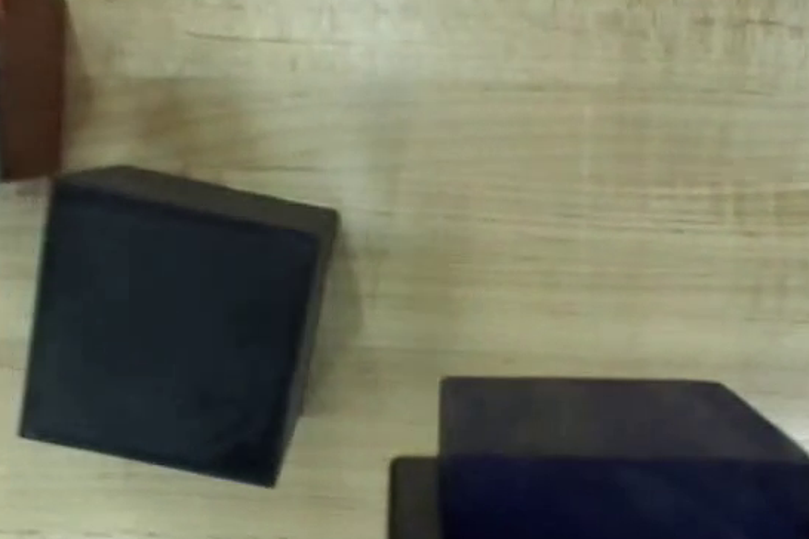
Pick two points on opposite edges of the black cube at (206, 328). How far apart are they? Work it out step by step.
Actual size ≈ 6.6 cm
Edges: (37, 294), (311, 350)
Apparent size = √((311 - 37)² + (350 - 294)²) = 280 px
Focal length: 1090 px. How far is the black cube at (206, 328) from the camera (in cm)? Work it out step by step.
Distance = focal length · actual size / apparent size = 1090 · 6.6 / 280 = 25.7 cm
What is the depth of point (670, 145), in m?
0.320
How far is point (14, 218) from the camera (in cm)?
32.8
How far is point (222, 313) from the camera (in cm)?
26.0
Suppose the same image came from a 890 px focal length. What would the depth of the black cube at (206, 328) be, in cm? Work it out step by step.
Distance = focal length · actual size / apparent size = 890 · 6.6 / 280 = 21.0 cm
